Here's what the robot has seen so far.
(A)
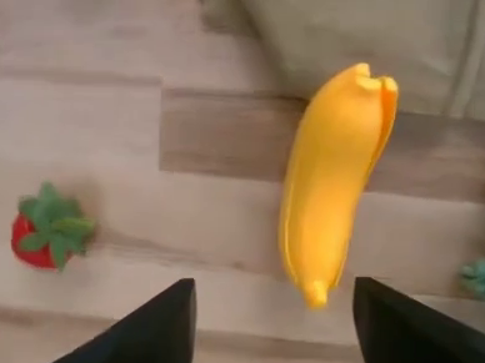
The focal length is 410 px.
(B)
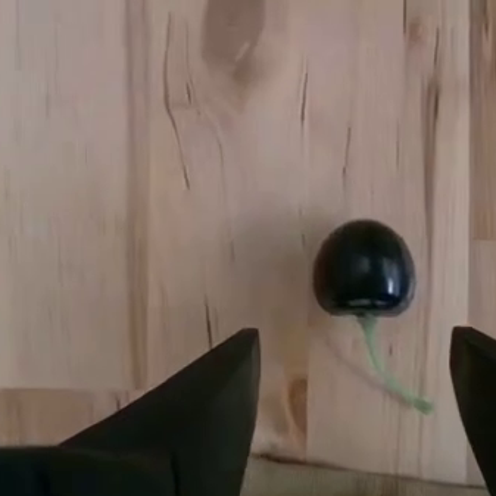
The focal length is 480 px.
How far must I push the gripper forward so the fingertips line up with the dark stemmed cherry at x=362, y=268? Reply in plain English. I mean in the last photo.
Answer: Looking down the gripper's axis, the fingertips are behind the dark stemmed cherry at x=362, y=268 by 0.9 centimeters.
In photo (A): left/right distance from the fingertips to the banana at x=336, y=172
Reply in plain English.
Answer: The side offset from the fingertips to the banana at x=336, y=172 works out to 2.6 centimeters to the right.
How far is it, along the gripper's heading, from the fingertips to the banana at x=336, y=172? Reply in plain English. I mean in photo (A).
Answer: Along the gripper's pointing direction, the banana at x=336, y=172 lies ahead of the fingertips by 5.9 centimeters.
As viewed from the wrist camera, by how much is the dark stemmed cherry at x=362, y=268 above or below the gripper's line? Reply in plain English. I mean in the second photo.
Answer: Aligning the fingers with the dark stemmed cherry at x=362, y=268, as seen in the wrist camera, takes a vertical move of 1.5 centimeters up.
